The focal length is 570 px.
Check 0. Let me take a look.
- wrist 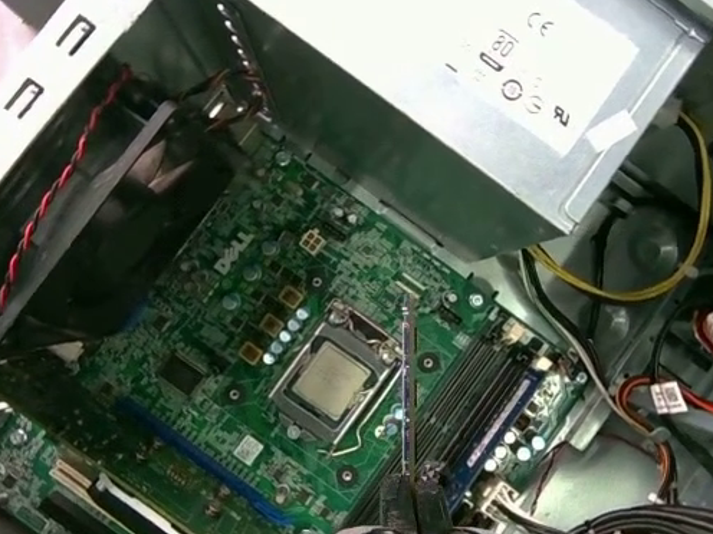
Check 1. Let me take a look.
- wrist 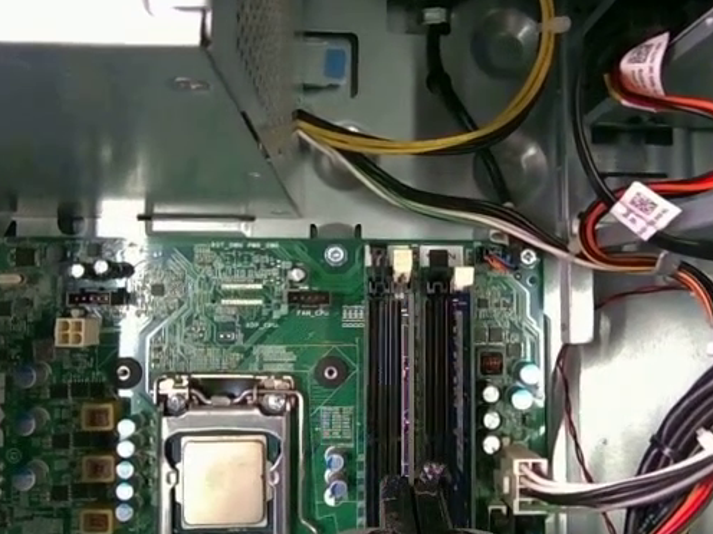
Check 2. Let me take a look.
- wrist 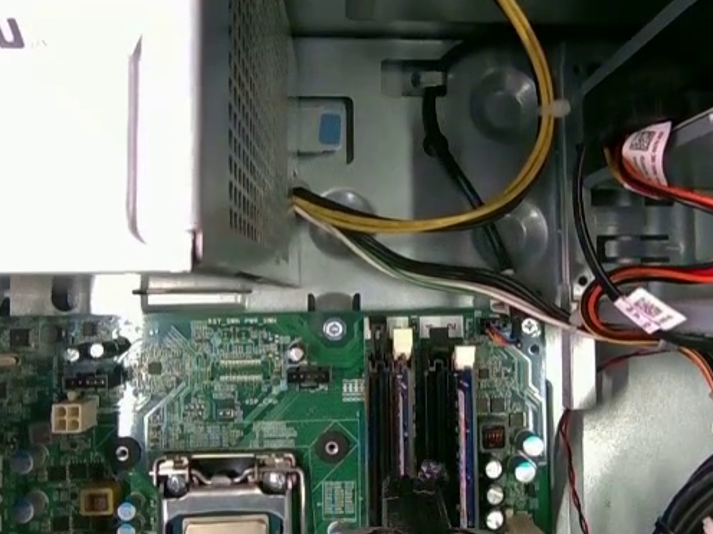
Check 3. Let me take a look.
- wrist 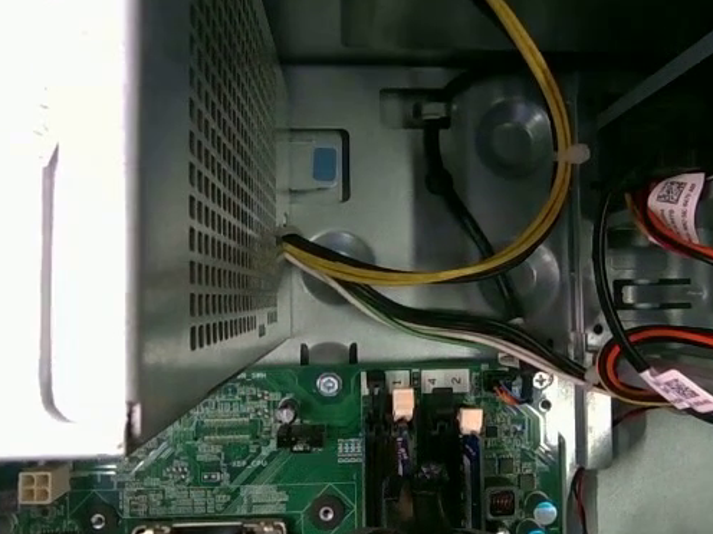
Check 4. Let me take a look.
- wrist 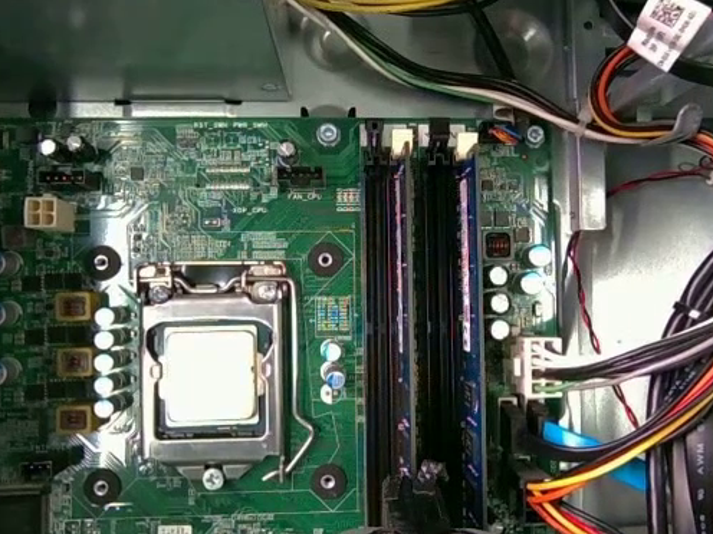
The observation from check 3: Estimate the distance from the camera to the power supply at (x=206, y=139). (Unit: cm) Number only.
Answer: 8.4
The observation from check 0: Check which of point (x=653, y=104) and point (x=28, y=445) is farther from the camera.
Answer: point (x=28, y=445)
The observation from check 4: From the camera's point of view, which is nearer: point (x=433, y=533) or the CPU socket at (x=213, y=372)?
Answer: point (x=433, y=533)
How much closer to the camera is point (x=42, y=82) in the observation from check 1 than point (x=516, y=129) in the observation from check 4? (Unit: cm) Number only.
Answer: 11.0
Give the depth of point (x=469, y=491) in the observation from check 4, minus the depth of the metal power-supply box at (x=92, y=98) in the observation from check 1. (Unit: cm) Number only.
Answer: 9.4
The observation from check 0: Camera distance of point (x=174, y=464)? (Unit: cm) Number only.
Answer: 27.6
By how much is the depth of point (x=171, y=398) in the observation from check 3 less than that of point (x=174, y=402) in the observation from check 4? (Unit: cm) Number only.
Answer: 12.3
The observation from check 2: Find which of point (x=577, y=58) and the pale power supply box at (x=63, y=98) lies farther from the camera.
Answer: point (x=577, y=58)
